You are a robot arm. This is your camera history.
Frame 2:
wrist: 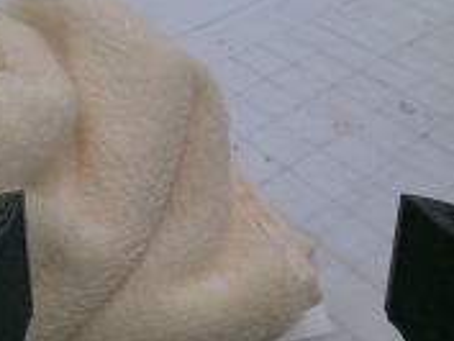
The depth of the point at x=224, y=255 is 15.9 centimetres.
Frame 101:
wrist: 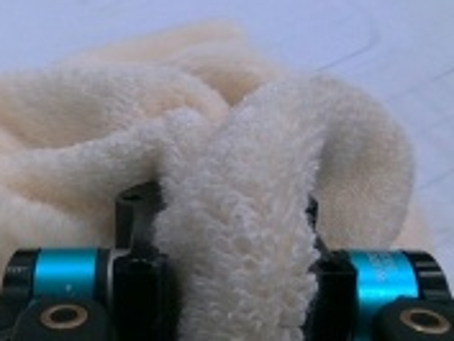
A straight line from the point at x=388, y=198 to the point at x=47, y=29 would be 19.6 centimetres long.
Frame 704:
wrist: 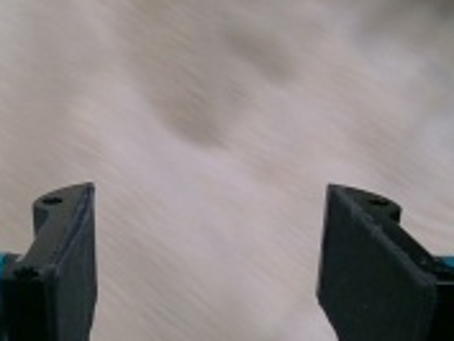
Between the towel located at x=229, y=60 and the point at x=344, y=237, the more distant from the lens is the towel located at x=229, y=60.
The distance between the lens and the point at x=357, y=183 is 22.2 centimetres.
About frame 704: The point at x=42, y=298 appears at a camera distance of 7.0 centimetres.
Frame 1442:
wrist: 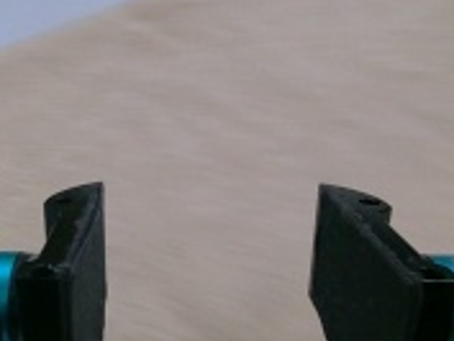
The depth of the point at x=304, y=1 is 33.8 centimetres.
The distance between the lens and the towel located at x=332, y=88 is 27.7 centimetres.
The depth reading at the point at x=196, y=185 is 21.7 centimetres.
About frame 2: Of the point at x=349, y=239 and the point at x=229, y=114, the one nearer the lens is the point at x=349, y=239.
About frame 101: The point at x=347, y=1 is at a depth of 34.9 centimetres.
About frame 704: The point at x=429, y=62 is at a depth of 28.4 centimetres.
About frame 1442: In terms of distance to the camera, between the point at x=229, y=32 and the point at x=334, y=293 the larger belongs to the point at x=229, y=32.
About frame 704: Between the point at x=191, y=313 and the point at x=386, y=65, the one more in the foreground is the point at x=191, y=313.
